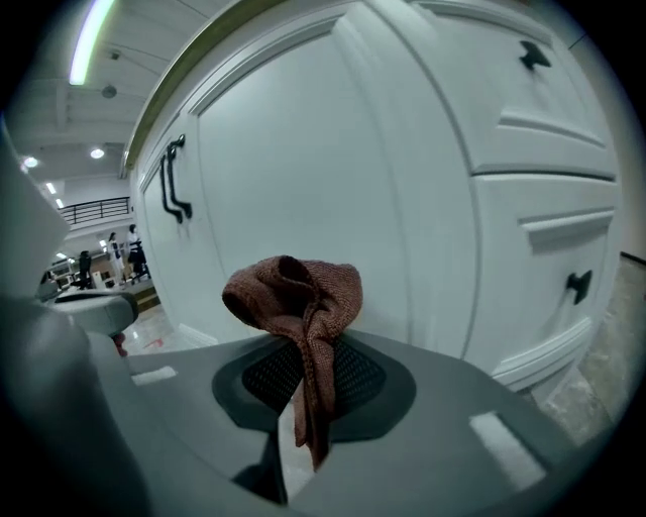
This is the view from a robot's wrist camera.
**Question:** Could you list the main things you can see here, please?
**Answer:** Brown cloth, gripper, white cabinet, drawers, dark handles, ceiling lights, railing

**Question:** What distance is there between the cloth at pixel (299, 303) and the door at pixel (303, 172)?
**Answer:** About 9.2 centimeters

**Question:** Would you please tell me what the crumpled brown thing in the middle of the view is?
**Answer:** It is a brown cloth with a woven texture.

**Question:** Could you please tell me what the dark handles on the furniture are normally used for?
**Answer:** Pulling doors and drawers open

